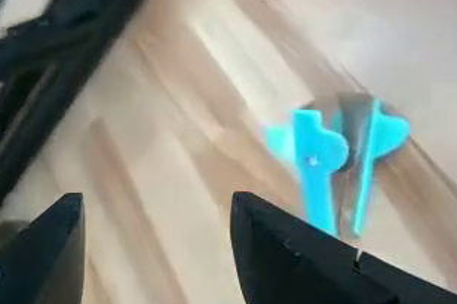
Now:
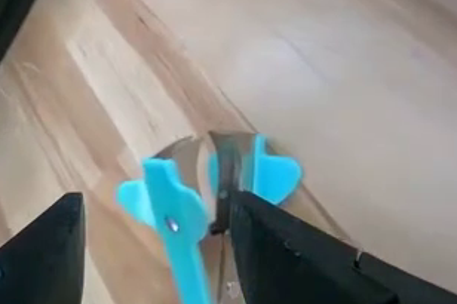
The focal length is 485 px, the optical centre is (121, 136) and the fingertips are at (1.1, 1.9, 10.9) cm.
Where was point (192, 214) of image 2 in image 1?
[332, 152]
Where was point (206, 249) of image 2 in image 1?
[335, 181]
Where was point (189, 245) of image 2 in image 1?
[323, 176]
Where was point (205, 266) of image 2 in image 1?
[332, 192]
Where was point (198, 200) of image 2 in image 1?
[341, 141]
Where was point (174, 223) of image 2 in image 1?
[313, 159]
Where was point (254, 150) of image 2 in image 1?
[372, 110]
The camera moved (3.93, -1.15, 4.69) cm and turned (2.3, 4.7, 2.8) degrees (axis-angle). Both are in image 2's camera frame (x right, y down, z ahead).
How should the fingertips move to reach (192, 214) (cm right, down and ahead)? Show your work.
Same point in image 1: (332, 152)
Lens distortion: small
Without the rotation = (332, 152) rotated by (-2.3, -4.7, -2.8) degrees = (288, 162)
Shift in x = 288 − 192 = 96 px
Pixels from centre = 288 − 121 = 167 px
Depth = (focal length × move right − pixels from centre × move ahead) / shift = (485 × 3.93 − 167 × 4.69) / 96 = (1906.05 − 783.23) / 96 = 1122.82 / 96 = 11.7 cm
Right of the camera = (x − centre x) × depth / focal length = (192 − 121) × 11.7 / 485 = 1.7 cm
Down from the camera = (y − centre y) × depth / focal length = (214 − 136) × 11.7 / 485 = 1.9 cm
Offset = (right, down, depth) − fingertips = (1.7, 1.9, 11.7) − (1.1, 1.9, 10.9) = (0.6, 0.0, 0.8) cm
Would closing now pinch that exact spot? maybe
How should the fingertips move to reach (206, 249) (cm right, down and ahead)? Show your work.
Same point in image 1: (335, 181)
Lens distortion: small
Without the rotation = (335, 181) rotated by (-2.3, -4.7, -2.8) degrees = (292, 190)
Shift in x = 292 − 206 = 86 px
Pixels from centre = 292 − 121 = 171 px
Depth = (focal length × move right − pixels from centre × move ahead) / shift = (485 × 3.93 − 171 × 4.69) / 86 = (1906.05 − 801.99) / 86 = 1104.06 / 86 = 12.8 cm
Right of the camera = (x − centre x) × depth / focal length = (206 − 121) × 12.8 / 485 = 2.2 cm
Down from the camera = (y − centre y) × depth / focal length = (249 − 136) × 12.8 / 485 = 3.0 cm
Offset = (right, down, depth) − fingertips = (2.2, 3.0, 12.8) − (1.1, 1.9, 10.9) = (1.1, 1.1, 1.9) cm
Would closing now pinch that exact spot? maybe
